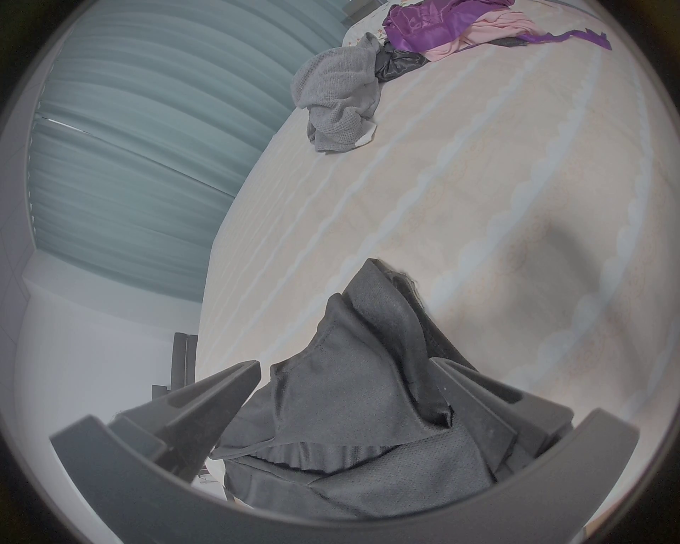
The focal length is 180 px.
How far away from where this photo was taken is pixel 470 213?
11.2cm

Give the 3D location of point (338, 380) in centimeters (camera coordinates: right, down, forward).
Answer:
(-0.1, 8.8, 13.7)

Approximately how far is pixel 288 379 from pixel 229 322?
1.069 feet

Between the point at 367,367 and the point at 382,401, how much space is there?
2.6cm

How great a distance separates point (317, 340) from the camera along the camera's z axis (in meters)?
0.17

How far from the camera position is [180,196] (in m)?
1.11

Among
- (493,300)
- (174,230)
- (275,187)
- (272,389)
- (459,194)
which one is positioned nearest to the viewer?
(493,300)

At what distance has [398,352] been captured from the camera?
114 millimetres

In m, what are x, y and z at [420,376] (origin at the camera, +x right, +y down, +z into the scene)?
(0.050, 0.065, 0.099)

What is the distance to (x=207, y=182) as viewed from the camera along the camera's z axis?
1137 mm

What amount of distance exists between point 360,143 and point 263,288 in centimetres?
27.5

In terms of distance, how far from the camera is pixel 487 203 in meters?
0.10

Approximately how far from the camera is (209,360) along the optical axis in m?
0.50

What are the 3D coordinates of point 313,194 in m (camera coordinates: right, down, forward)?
(-0.041, -0.121, 0.274)

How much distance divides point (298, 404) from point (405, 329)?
135mm

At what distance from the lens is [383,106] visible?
0.727ft

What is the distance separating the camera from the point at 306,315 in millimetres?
207

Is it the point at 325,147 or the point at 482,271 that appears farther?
the point at 325,147

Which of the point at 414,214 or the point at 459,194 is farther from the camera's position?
the point at 414,214

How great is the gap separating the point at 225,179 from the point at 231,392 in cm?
158.6

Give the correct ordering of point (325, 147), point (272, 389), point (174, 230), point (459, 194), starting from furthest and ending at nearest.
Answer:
point (174, 230), point (325, 147), point (272, 389), point (459, 194)

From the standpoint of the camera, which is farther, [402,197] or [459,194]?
[402,197]

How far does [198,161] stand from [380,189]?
1.52 meters
